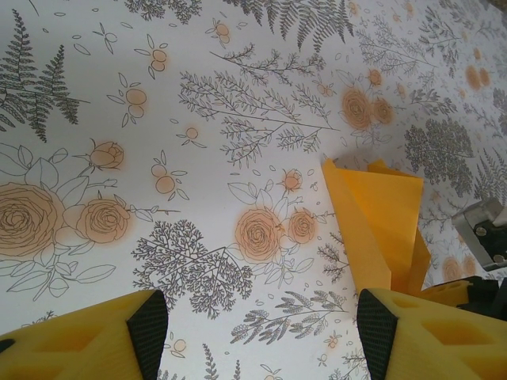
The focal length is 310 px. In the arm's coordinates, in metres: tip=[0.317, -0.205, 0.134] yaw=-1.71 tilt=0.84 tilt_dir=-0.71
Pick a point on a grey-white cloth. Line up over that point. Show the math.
Grey-white cloth: pixel (198, 119)
Where the gripper would land: (162, 282)
Offset right in the picture ≈ 0.019 m
Offset up in the picture ≈ 0.113 m
Picture right, in the arm's axes = (cos(yaw), sin(yaw)) = (cos(-1.71), sin(-1.71)) = (-0.139, -0.990)
Picture up, in the arm's axes = (-sin(yaw), cos(yaw)) = (0.990, -0.139)
Move = offset right * picture right + offset up * picture up = 0.019 * (-0.139, -0.990) + 0.113 * (0.990, -0.139) = (0.109, -0.035) m
Goal = tip + move = (0.317, -0.205) + (0.109, -0.035) = (0.426, -0.240) m
Length of the move = sqrt(0.109^2 + (-0.035)^2) = 0.114 m
Lined up before moving (within 0.02 m)? 0.114 >= 0.02, so no
